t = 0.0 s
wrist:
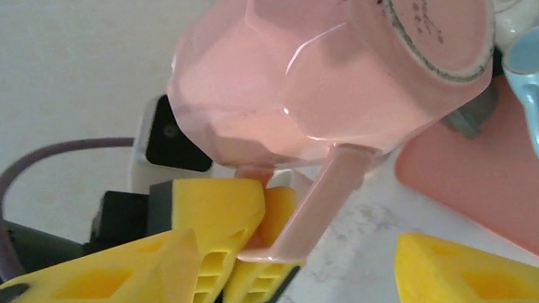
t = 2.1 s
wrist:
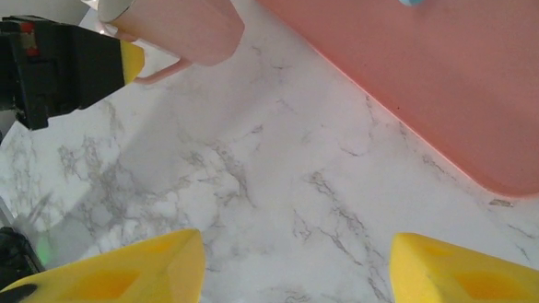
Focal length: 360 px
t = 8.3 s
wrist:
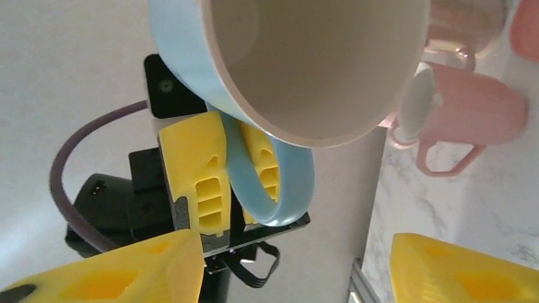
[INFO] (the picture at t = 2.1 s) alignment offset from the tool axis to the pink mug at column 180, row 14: 96 mm to the left, 19 mm up
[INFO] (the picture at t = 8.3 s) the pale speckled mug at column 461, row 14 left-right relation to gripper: right
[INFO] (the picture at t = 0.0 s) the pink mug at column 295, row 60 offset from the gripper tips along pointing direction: 15 mm
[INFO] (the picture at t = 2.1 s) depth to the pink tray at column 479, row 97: 285 mm
